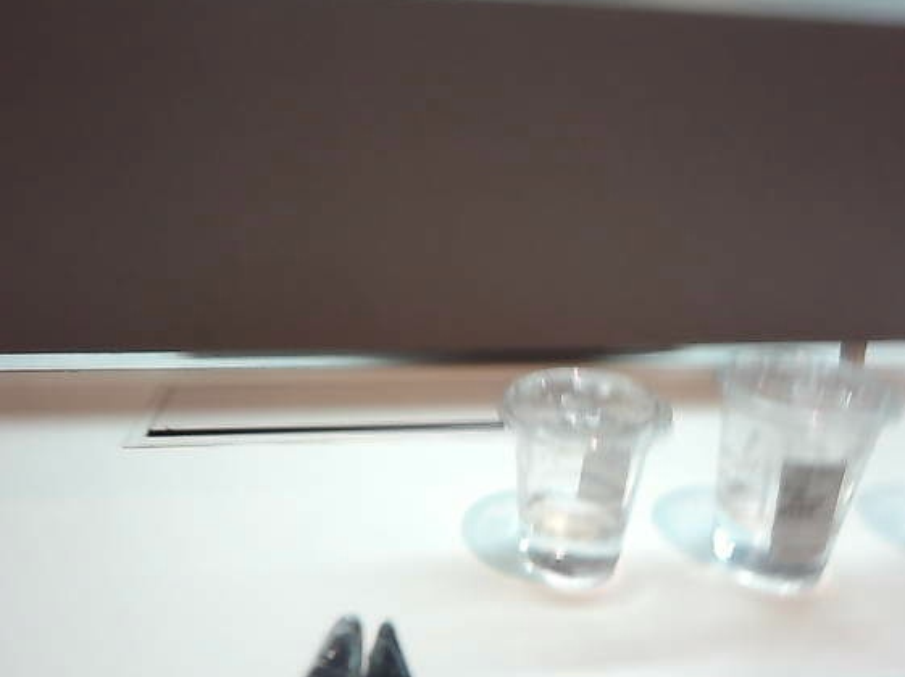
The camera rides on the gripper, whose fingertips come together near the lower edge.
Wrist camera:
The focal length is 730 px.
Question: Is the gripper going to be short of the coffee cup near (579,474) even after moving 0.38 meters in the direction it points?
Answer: No

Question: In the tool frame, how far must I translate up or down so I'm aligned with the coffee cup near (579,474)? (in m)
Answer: 0.174 meters down

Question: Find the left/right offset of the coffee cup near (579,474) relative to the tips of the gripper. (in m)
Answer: 0.085 meters to the right

